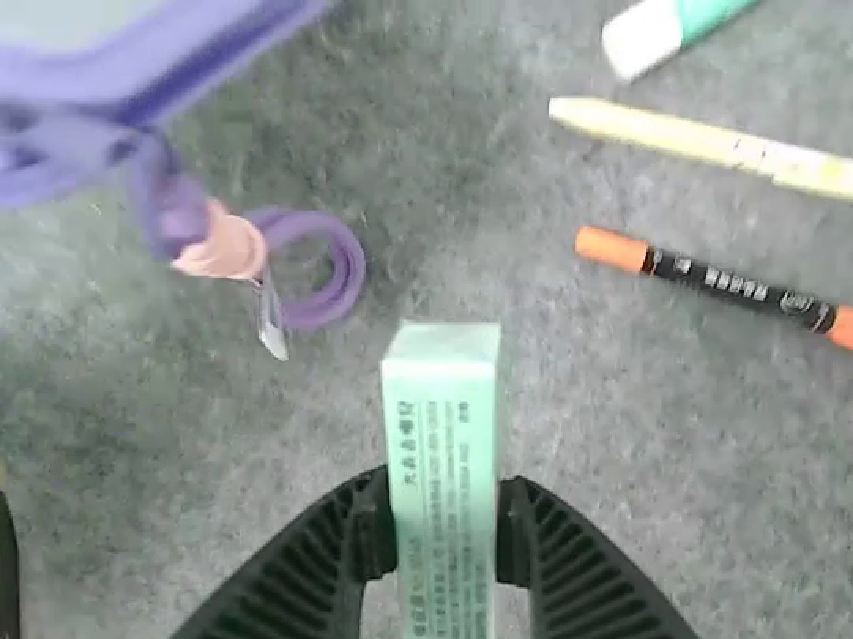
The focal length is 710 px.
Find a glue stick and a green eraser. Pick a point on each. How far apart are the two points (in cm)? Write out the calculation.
Glue stick: pixel (669, 24), depth ≈ 26.0 cm
Green eraser: pixel (443, 458), depth ≈ 11.4 cm
Difference across the image ≈ 15.9 cm
Depth difference = 26.0 − 11.4 = 14.6 cm
Distance = √(difference across the image² + depth difference²) = √(15.9² + 14.6²) = 21.6 cm
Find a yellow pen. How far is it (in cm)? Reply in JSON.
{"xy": [732, 150], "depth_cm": 27.2}
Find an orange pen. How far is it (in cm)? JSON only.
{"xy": [756, 291], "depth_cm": 27.0}
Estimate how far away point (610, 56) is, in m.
0.271
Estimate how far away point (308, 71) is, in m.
0.270
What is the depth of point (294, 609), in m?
0.094
